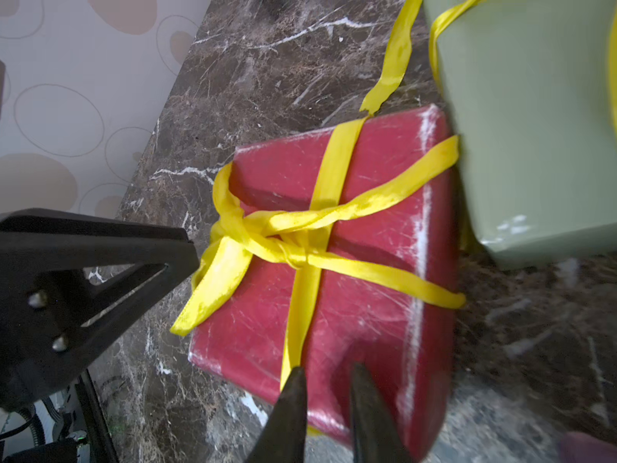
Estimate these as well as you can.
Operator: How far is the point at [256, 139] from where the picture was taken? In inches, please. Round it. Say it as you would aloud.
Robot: twelve inches
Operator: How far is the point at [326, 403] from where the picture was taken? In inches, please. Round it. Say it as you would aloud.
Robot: four inches
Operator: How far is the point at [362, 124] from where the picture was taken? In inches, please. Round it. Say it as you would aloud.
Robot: five inches
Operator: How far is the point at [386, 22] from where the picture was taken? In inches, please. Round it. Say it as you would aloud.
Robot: nine inches
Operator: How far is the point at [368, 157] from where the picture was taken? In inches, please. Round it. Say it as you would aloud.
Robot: five inches
